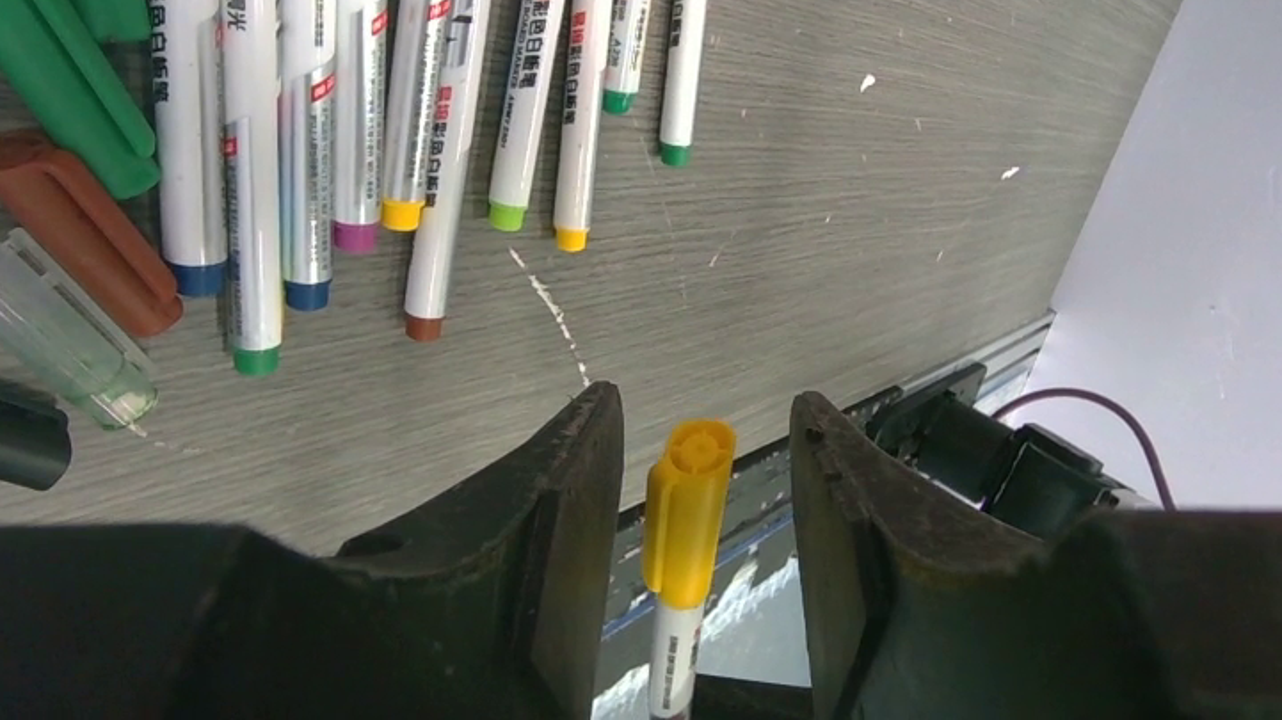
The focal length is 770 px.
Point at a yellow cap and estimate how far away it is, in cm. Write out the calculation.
Location: (690, 472)
Edge pixels: (648, 505), (721, 519)
Size in pixels = sqrt((721 - 648)^2 + (519 - 505)^2) = 74 px
True size: about 1.3 cm
Depth = focal length * true size / size in pixels = 770 * 1.3 / 74 = 13.5 cm
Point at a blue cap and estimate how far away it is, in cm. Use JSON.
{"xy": [303, 294], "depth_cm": 16.9}
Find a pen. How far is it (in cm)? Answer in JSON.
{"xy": [528, 88], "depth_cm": 19.0}
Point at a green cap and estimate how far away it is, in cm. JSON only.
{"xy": [507, 217], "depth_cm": 20.3}
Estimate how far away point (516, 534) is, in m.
0.07
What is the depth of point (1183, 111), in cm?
70.5
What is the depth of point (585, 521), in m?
0.10
